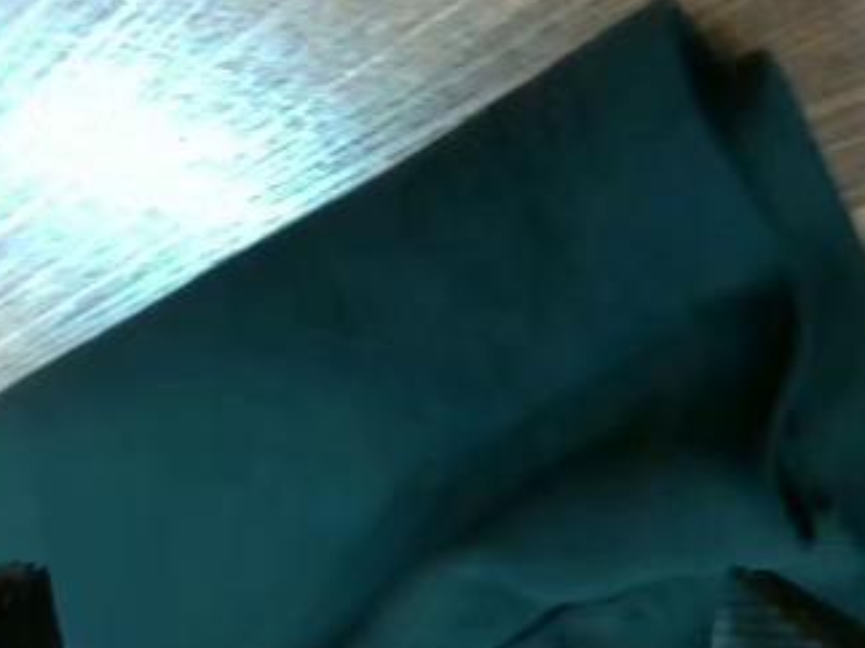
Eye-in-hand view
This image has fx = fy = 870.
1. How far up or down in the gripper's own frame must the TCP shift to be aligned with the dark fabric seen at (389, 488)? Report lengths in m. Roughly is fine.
0.04 meters down
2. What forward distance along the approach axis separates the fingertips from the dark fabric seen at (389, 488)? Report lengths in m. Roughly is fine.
about 0.07 meters
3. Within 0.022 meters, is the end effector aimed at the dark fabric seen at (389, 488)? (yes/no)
no
